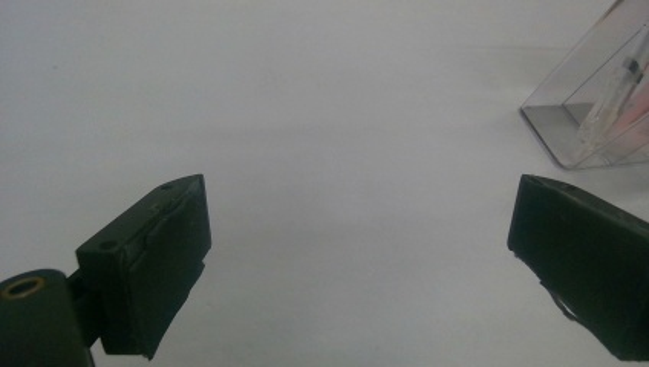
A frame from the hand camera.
Which is at less depth: point (x=550, y=280) or point (x=536, y=45)?
A. point (x=550, y=280)
B. point (x=536, y=45)
A
What depth does the camera see point (x=426, y=259) at?
A. 16.7 cm
B. 36.3 cm
C. 7.7 cm
D. 3.5 cm
A
I'm trying to tell which is farther from the camera, point (x=133, y=31) or point (x=106, y=335).
A. point (x=106, y=335)
B. point (x=133, y=31)
B
Tell me the distance from the viewpoint to point (x=397, y=349).
A. 14.1 cm
B. 7.3 cm
A
